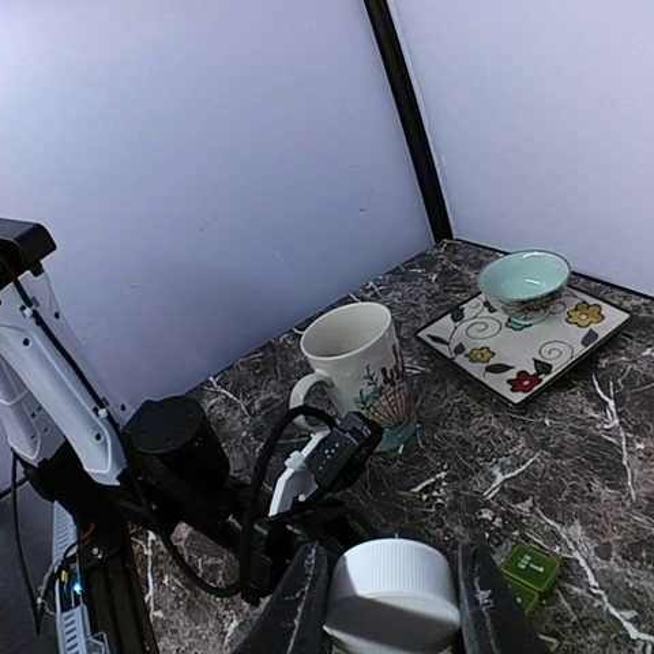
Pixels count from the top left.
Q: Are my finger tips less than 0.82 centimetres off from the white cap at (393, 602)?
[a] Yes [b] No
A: [b] No
